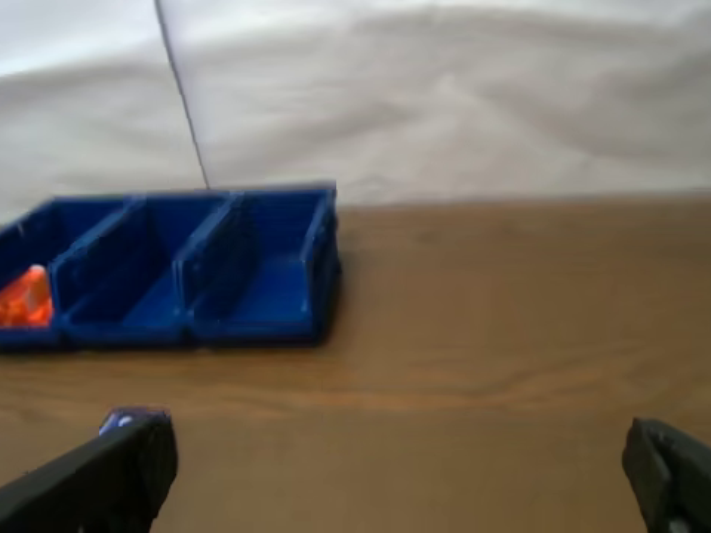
Distance between end-effector fingertips and the blue tray near (197, 267) in cm? Tell me briefly.
About 31.9 centimeters straight-line.
